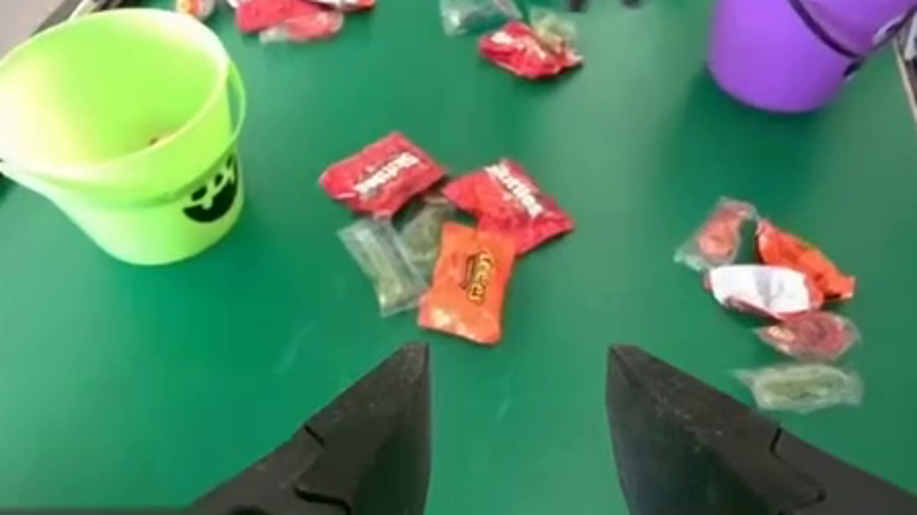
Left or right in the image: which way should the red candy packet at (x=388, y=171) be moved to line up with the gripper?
Right
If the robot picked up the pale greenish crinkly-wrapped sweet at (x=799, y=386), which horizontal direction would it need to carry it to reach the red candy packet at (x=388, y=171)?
Left
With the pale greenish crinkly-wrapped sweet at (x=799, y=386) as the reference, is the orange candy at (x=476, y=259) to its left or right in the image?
Left
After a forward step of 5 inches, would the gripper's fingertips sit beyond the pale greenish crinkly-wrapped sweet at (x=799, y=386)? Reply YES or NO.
NO
